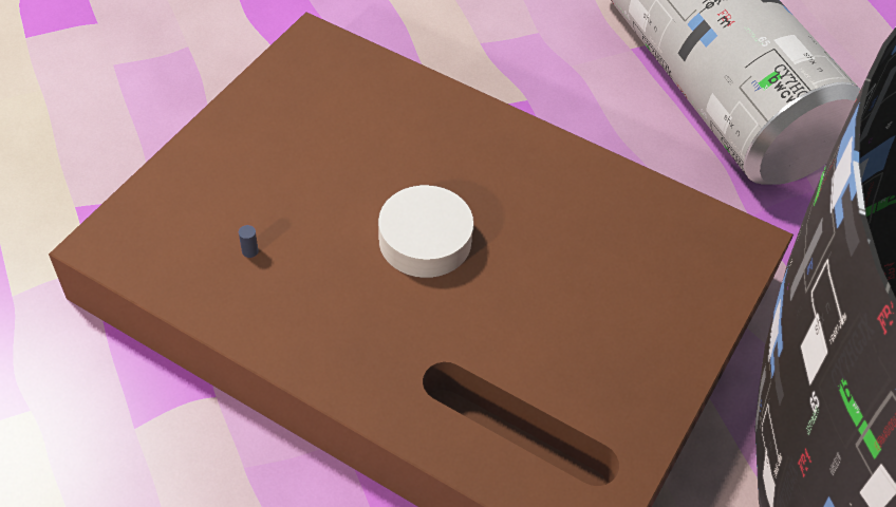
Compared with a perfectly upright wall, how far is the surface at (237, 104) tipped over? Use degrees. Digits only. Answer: 90
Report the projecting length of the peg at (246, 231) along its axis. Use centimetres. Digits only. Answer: 1.1
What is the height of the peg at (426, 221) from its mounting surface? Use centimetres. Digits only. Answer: 1.0
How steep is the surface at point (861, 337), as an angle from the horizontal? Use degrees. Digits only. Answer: 90
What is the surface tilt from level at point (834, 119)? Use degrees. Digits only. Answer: 90
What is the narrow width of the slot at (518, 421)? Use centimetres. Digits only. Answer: 1.5
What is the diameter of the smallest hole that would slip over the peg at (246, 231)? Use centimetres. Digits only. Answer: 0.6
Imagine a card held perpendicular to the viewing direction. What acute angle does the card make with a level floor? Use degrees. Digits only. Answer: 37
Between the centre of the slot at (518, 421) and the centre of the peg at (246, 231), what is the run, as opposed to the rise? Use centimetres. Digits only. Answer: 11.2
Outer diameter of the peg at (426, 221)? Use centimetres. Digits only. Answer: 3.3
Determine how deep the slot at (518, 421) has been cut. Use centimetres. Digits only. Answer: 1.8
